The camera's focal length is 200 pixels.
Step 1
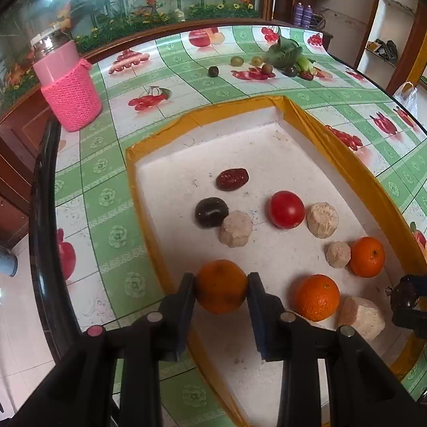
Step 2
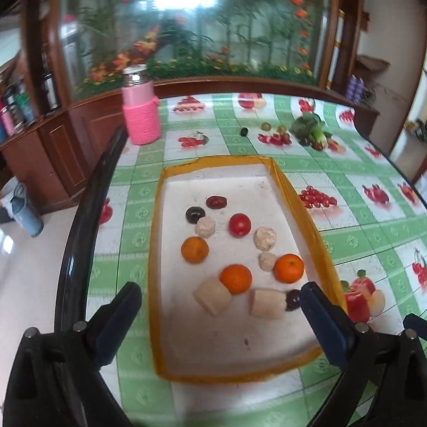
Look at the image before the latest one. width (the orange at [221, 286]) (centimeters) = 2.7
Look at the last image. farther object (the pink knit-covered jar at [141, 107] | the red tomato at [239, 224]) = pink knit-covered jar
